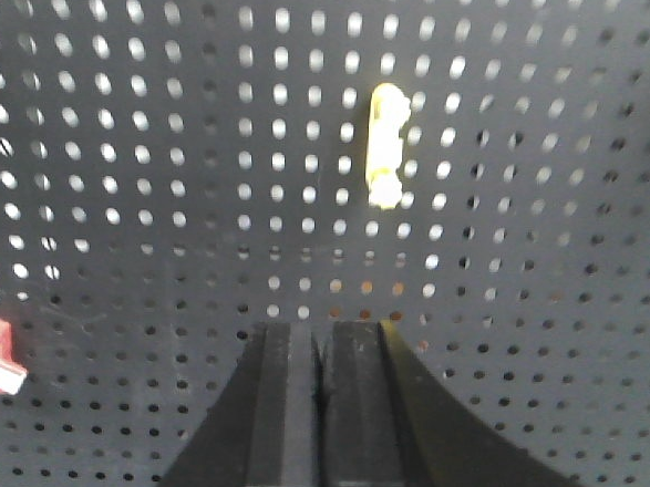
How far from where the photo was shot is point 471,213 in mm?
273

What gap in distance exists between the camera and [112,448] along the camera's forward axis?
1.057ft

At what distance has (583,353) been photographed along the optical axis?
30.3cm

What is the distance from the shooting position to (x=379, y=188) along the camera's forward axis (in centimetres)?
24.6

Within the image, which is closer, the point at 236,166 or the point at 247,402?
the point at 247,402

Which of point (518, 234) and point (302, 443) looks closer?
point (302, 443)

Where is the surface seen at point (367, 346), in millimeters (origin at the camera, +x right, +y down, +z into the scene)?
(8, 20, 107)

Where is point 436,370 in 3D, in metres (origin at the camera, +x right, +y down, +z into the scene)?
(0.061, 0.069, 0.304)

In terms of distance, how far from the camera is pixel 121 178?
0.866 feet

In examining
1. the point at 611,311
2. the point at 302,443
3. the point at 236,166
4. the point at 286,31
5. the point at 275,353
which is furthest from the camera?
the point at 611,311

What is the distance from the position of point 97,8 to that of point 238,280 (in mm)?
144

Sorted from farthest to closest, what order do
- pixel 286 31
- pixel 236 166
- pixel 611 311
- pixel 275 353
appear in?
1. pixel 611 311
2. pixel 236 166
3. pixel 286 31
4. pixel 275 353

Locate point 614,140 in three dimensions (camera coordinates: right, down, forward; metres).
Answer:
(0.138, -0.050, 0.262)

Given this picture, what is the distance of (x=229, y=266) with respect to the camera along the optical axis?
282 millimetres

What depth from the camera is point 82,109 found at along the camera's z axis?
0.252 metres

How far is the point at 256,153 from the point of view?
0.854ft

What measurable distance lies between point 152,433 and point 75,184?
15.1 cm

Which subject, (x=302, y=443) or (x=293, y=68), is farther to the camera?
(x=293, y=68)

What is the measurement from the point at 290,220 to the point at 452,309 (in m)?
0.098

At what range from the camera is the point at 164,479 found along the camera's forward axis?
0.071 meters

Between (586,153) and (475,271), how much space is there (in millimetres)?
78

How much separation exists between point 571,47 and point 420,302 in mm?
142

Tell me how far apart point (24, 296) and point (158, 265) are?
0.244 ft
